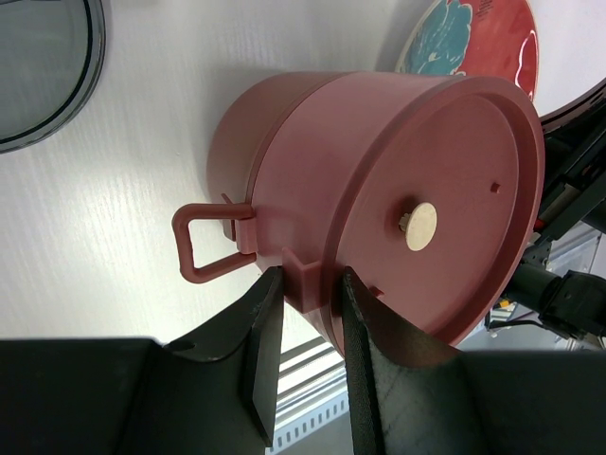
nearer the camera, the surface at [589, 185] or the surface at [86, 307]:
surface at [589, 185]
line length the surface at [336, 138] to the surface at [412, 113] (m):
0.029
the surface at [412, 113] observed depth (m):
0.128
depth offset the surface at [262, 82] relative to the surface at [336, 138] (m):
0.102
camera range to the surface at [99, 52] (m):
0.202
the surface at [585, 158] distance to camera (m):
0.212
